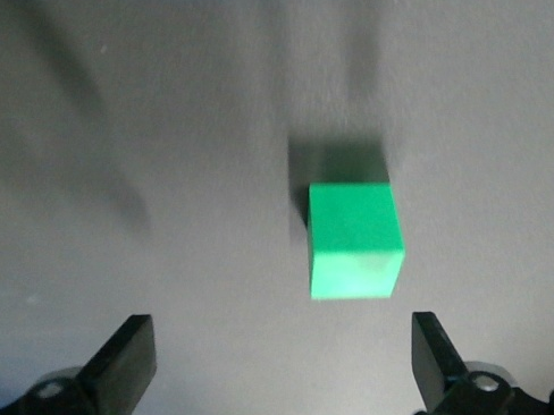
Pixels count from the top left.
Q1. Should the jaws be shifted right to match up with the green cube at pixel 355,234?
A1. Yes

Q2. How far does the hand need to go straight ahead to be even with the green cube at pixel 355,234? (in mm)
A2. The green cube at pixel 355,234: 12 mm.

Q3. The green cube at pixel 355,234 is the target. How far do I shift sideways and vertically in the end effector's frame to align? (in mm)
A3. Move the gripper 27 mm to the right and 38 mm up.

